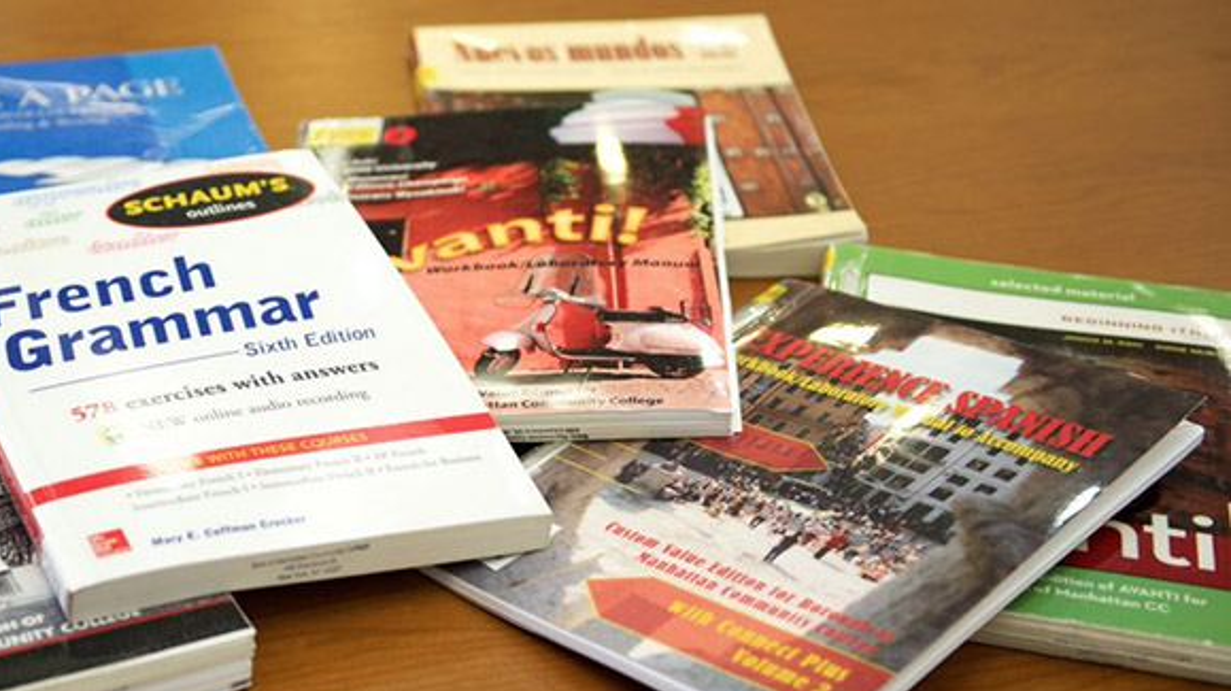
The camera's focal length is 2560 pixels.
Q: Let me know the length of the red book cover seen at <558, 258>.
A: 0.8 feet
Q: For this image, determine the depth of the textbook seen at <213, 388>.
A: 3.8 feet
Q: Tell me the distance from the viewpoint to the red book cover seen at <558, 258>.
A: 4.2 feet
